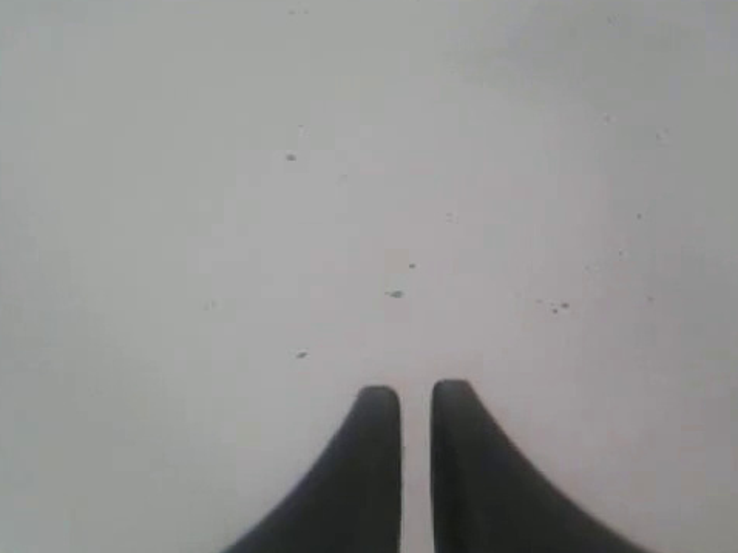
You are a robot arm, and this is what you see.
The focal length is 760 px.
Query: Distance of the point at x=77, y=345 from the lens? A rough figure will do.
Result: 0.61 m
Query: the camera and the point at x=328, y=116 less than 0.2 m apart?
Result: no
